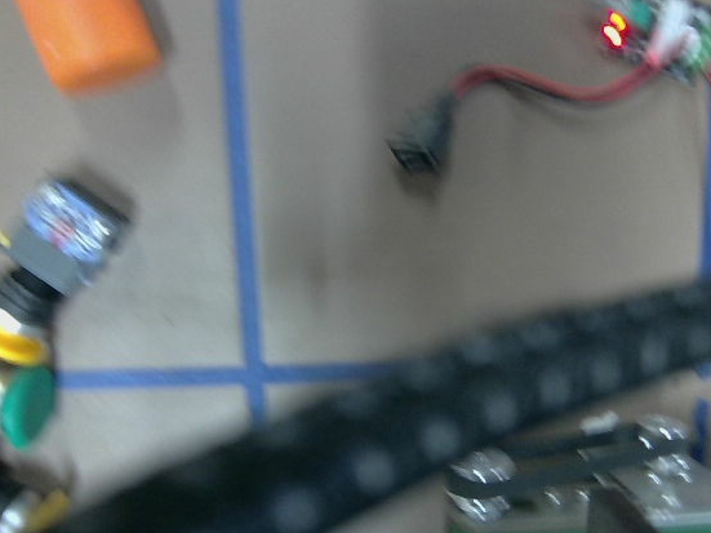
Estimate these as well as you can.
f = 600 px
Tell me the gap between the fingertips and the orange cylinder @ (107, 43).
Close to 23.3 centimetres.
whats the distance gripper tips -> the green button @ (27, 409)
Looks like 21.1 centimetres.
